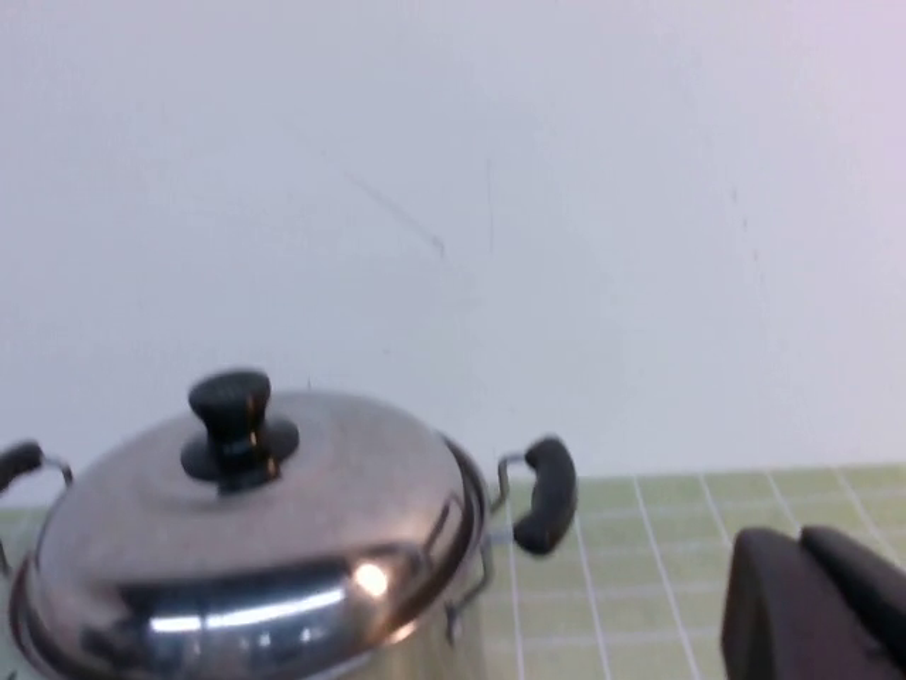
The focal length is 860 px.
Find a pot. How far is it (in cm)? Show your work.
Location: (281, 534)
Edge pixels: (44, 524), (569, 524)
Size in the image = 569 - 44 = 525 px
Physical size ≈ 24.3 cm
Depth = focal length · physical size / size in the image = 860 · 24.3 / 525 = 39.8 cm
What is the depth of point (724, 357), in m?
0.599
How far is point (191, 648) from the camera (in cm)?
33.6
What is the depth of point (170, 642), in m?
0.337
